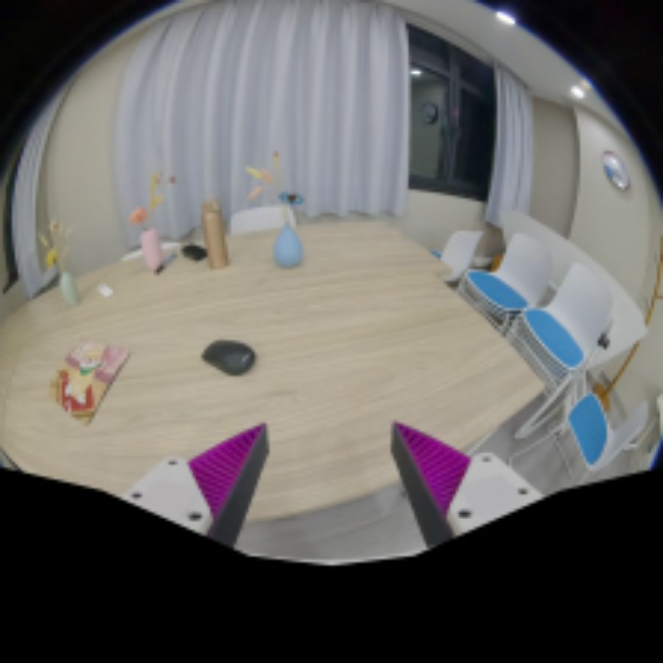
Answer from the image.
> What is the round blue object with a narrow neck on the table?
It is a vase.
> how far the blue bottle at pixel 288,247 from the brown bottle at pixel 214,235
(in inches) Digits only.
8.9
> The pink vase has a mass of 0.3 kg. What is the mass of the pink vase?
The pink vase has a mass of 0.3 kg.
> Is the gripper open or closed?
The gripper is open.
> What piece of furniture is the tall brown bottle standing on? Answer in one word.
Table
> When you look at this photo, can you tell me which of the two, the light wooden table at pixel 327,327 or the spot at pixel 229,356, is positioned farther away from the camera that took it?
light wooden table
